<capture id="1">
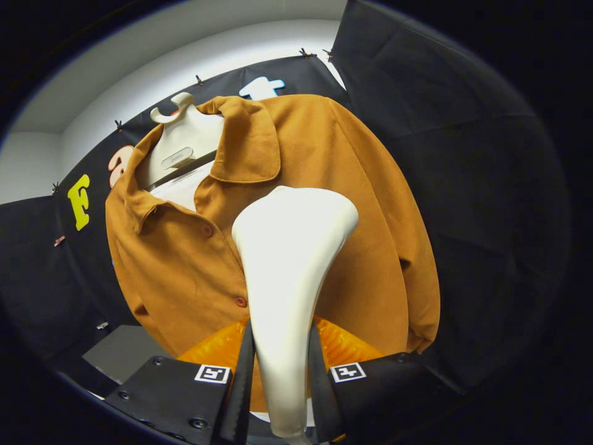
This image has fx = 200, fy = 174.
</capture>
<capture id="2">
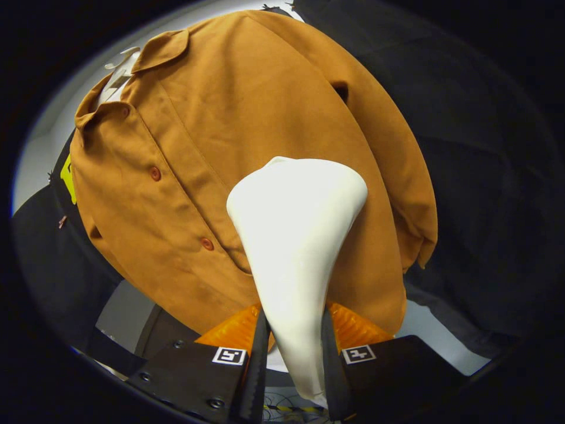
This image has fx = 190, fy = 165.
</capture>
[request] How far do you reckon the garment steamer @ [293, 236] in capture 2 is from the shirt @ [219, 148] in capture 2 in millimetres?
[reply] 95
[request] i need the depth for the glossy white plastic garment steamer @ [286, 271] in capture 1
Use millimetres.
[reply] 118
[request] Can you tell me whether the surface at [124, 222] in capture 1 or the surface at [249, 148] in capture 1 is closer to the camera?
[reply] surface at [249, 148] in capture 1
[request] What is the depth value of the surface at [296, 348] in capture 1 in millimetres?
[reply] 98
